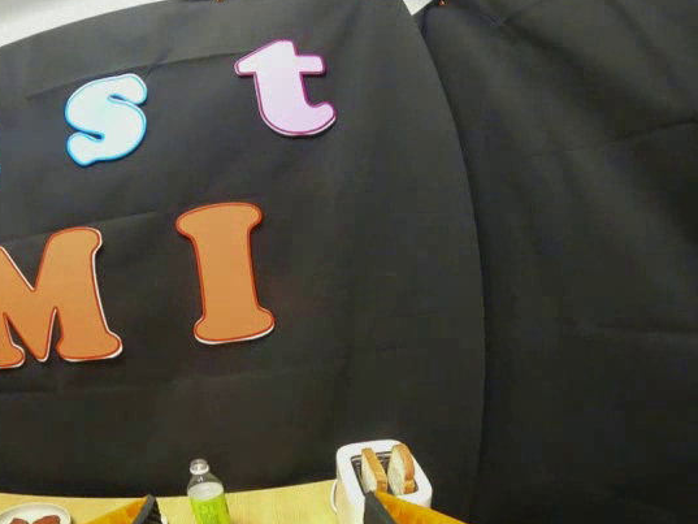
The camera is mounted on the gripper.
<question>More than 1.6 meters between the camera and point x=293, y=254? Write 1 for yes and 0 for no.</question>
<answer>0</answer>
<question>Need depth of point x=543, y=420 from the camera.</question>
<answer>Roughly 0.739 meters.</answer>
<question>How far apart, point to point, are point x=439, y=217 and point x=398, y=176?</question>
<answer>Roughly 0.134 meters.</answer>
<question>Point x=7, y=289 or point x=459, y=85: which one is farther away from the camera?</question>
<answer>Point x=459, y=85.</answer>
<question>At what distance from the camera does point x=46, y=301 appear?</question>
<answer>Roughly 0.697 meters.</answer>
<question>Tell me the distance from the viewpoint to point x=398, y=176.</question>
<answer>Roughly 0.881 meters.</answer>
